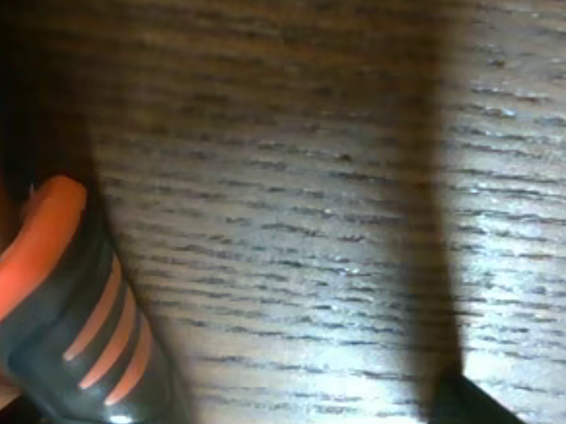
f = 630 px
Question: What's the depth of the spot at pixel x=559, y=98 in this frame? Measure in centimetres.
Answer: 7.2

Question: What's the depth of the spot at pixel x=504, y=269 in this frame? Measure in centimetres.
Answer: 8.6

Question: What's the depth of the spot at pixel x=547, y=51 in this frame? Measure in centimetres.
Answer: 6.9

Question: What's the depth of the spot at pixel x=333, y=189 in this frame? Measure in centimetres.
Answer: 7.7

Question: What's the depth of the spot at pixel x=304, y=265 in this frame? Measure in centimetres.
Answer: 8.4

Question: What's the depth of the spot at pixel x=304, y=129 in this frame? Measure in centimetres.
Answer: 7.3

